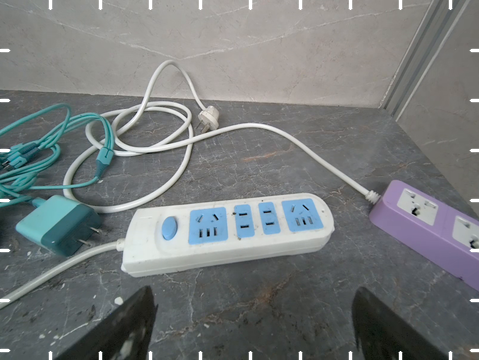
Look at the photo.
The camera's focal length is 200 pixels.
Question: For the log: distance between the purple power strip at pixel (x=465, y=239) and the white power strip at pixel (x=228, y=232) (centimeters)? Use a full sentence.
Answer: The white power strip at pixel (x=228, y=232) lies at a distance from the purple power strip at pixel (x=465, y=239) of about 22.1 cm.

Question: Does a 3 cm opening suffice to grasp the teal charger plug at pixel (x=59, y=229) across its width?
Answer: no

